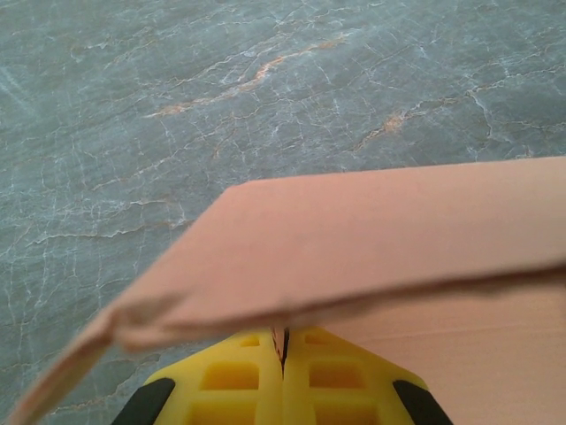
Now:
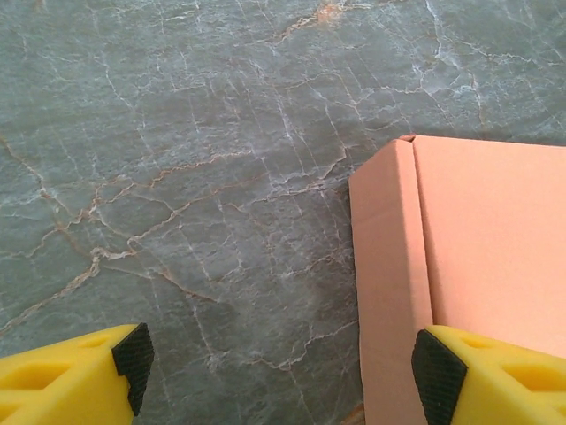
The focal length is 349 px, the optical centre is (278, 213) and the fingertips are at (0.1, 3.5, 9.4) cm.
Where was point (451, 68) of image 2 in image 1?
[504, 144]
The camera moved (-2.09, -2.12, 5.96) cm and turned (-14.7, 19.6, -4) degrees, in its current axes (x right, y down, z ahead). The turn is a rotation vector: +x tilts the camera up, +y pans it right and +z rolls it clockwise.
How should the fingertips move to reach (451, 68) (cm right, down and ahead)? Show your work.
Match in image 1: (504, 144)
Lens distortion: small
With the camera's turn undone = (504, 144) rotated by (14.7, -19.6, 4) degrees = (377, 73)
Parallax in x = 377 - 451 = -74 px
Pixels from centre = 377 - 278 = 99 px
Depth = (focal length * move right - pixels from centre * move ahead) / parallax = (349 * (-2.09) - 99 * 5.96) / (-74) = (-729.41 - 590.04) / (-74) = -1319.45 / (-74) = 17.8 cm
Right of the camera = (x - centre x) * depth / focal length = (451 - 278) * 17.8 / 349 = 8.8 cm
Down from the camera = (y - centre y) * depth / focal length = (68 - 213) * 17.8 / 349 = -7.4 cm
From the fingertips = (right, down, depth) - fingertips = (8.8, -7.4, 17.8) - (0.1, 3.5, 9.4) = (8.7, -10.9, 8.4) cm
Between the fingers? no
